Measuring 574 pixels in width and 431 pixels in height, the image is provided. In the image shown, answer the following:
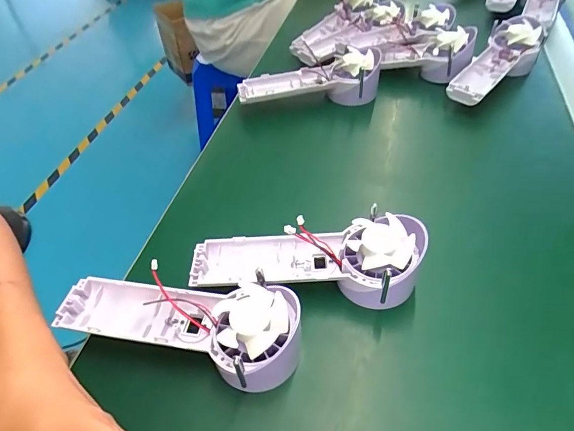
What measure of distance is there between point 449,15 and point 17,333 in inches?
23.80

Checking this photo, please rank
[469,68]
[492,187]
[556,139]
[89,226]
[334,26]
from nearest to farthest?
[492,187], [556,139], [469,68], [334,26], [89,226]

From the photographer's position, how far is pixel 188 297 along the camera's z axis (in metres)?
0.288

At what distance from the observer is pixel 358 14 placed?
1.736 ft

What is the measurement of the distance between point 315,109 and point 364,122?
0.065 meters

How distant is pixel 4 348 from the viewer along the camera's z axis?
0.234 m

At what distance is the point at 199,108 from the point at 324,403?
3.629 feet

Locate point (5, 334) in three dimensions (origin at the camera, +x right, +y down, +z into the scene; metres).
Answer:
(-0.170, 0.072, 0.244)

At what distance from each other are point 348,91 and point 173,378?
1.171 ft

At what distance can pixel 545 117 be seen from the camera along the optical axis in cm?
47.1

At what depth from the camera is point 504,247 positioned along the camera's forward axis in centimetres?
33.5

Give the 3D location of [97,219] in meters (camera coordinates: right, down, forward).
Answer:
(-1.071, 0.022, 2.285)

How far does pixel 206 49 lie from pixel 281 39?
24.9 cm

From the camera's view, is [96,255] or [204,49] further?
[96,255]

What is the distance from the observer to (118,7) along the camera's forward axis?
237.9 cm

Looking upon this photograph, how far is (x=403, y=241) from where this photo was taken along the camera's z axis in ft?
0.941

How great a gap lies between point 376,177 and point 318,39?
26.0 centimetres

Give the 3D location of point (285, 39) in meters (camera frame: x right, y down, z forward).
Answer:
(-0.003, -0.353, 0.813)

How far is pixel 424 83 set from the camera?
20.20 inches

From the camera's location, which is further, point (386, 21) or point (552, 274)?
point (386, 21)

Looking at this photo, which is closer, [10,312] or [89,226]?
[10,312]

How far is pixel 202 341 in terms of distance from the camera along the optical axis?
277mm

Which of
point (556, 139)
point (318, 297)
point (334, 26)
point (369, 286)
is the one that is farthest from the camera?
point (334, 26)
